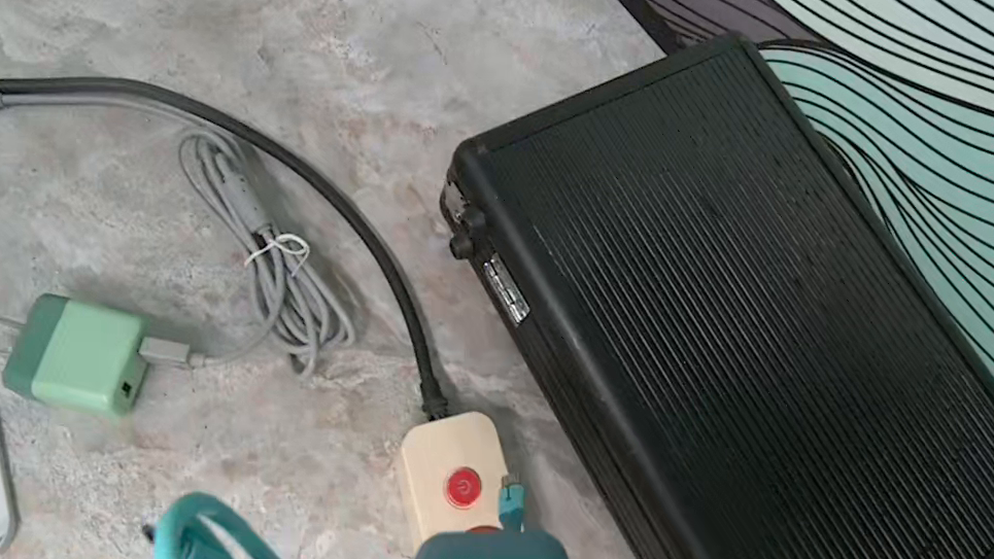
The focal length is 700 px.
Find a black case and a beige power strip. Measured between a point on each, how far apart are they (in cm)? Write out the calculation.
Black case: pixel (817, 464), depth ≈ 32.4 cm
Beige power strip: pixel (453, 455), depth ≈ 31.9 cm
Difference in the image plane ≈ 16.9 cm
Depth difference = 32.4 − 31.9 = 0.5 cm
Distance = √(difference in the image plane² + depth difference²) = √(16.9² + 0.5²) = 16.9 cm
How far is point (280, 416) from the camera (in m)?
0.33
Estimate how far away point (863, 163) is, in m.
0.46
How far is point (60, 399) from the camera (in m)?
0.29
